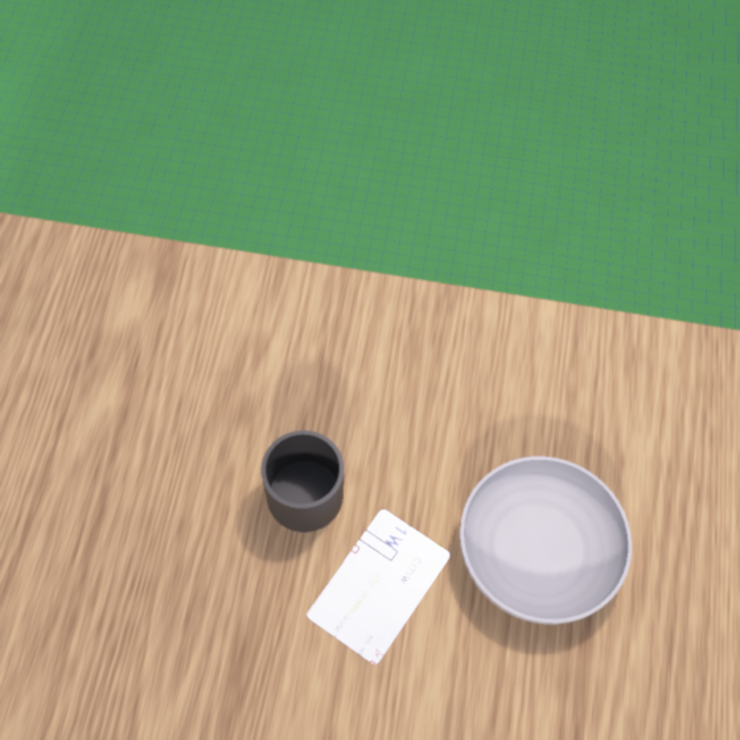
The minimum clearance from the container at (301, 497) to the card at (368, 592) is 0.022 meters.
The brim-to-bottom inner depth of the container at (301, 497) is 0.046 meters.
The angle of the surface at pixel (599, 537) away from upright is 60 deg.
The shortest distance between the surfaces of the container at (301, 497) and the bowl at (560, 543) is 0.077 meters.
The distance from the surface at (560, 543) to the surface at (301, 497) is 0.171 meters.
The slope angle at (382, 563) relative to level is 0 deg.
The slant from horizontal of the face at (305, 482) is 0 deg.
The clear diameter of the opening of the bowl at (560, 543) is 0.103 meters.
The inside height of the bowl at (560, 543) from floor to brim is 0.025 meters.
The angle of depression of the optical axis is 64 deg.
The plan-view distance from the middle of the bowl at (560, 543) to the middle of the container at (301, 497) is 0.157 meters.
